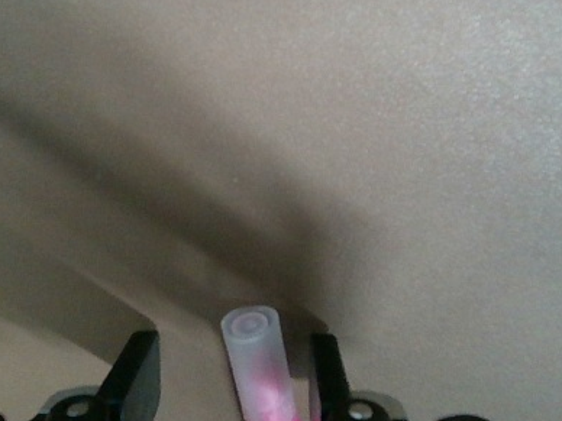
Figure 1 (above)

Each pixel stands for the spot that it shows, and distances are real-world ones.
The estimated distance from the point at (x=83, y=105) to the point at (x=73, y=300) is 2.2 in.
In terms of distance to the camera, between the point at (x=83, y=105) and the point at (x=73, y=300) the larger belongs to the point at (x=73, y=300).
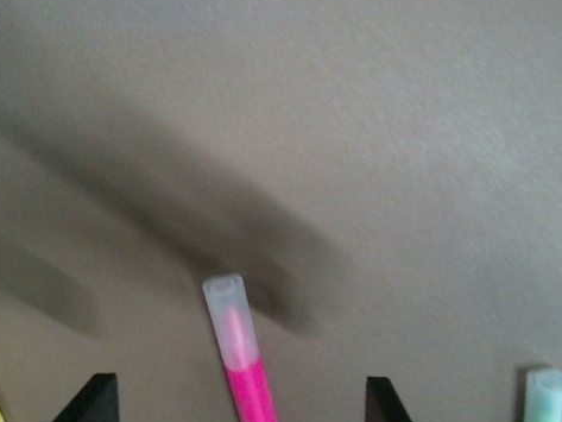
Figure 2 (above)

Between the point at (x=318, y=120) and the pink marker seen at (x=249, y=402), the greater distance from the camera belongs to the pink marker seen at (x=249, y=402).
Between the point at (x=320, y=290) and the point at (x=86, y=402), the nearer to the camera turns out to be the point at (x=86, y=402).
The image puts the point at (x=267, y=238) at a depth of 6.7 in.
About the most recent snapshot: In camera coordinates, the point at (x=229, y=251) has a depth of 6.7 in.
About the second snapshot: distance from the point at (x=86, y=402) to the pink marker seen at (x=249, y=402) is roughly 2.9 in
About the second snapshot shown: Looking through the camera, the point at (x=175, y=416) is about 7.7 in away.
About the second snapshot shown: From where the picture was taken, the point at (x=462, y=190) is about 6.6 in away.
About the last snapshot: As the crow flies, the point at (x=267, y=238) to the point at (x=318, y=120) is 1.8 in.
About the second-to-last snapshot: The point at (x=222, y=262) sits 5.7 in from the camera.
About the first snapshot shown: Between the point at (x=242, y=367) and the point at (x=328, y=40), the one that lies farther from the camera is the point at (x=242, y=367).
